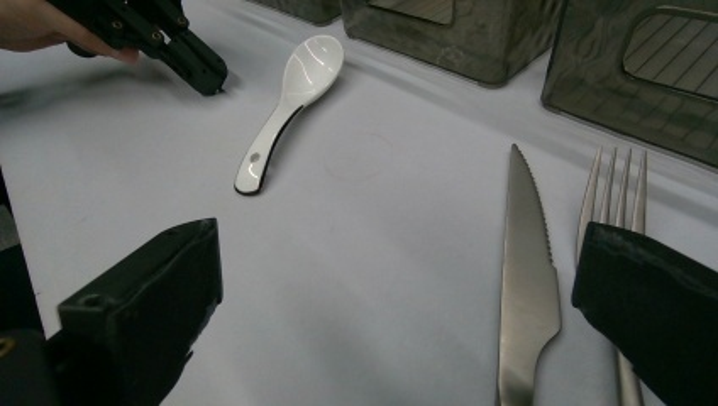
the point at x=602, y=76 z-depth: 0.18 meters
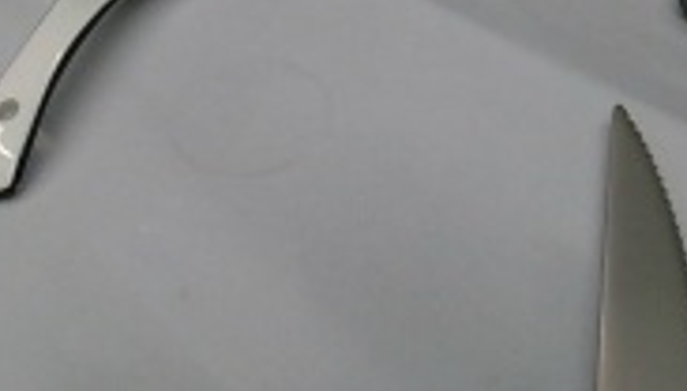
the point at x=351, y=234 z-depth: 0.17 meters
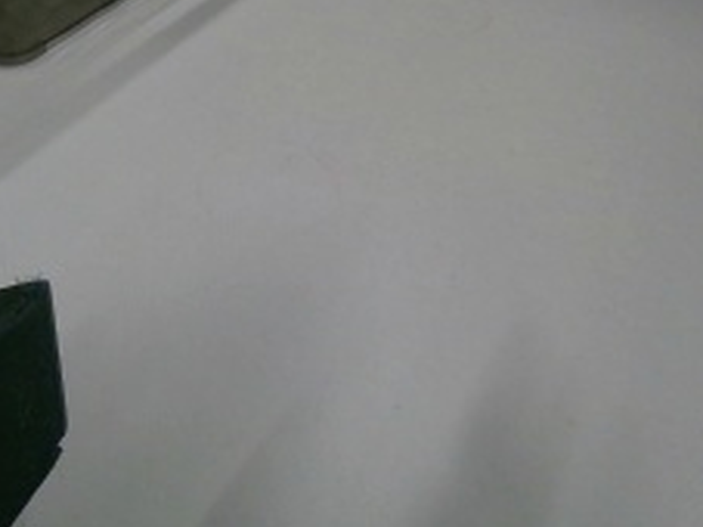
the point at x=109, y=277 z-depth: 0.16 meters
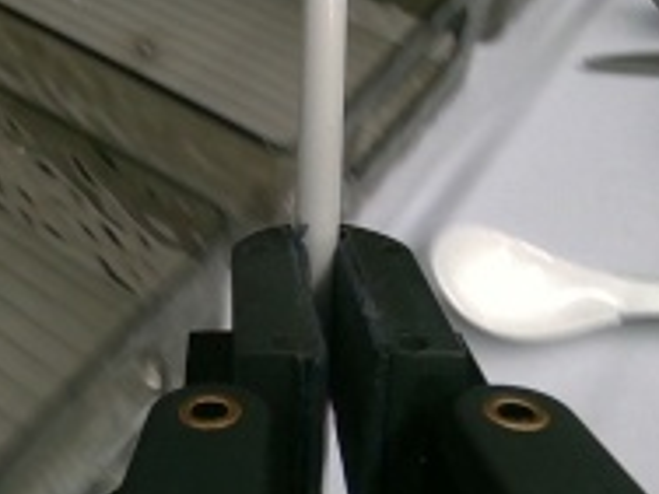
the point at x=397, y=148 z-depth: 0.31 meters
